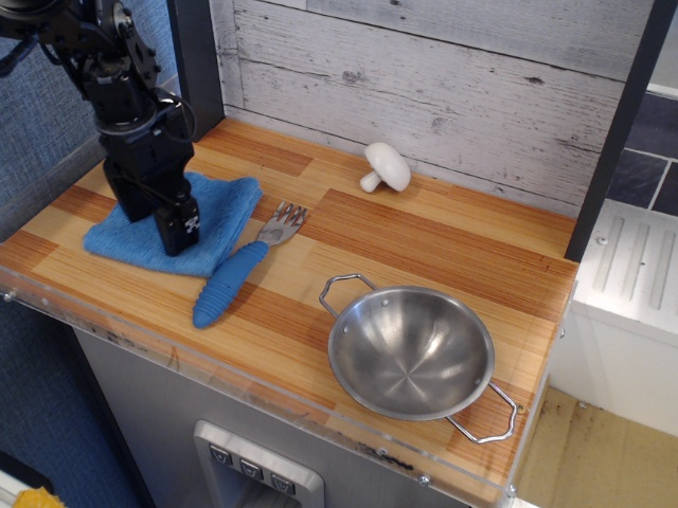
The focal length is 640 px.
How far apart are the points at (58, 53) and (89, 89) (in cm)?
2.7
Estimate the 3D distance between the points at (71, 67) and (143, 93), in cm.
4.5
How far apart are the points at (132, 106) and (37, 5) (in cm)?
11.9
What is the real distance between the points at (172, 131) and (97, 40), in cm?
9.9
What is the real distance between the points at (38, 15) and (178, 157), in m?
0.17
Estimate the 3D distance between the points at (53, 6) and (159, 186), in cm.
16.3
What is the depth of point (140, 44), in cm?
39.0
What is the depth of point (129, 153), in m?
0.42
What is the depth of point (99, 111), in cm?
40.4
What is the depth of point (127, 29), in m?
0.36
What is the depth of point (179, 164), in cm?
45.4
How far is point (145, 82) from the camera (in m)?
0.40
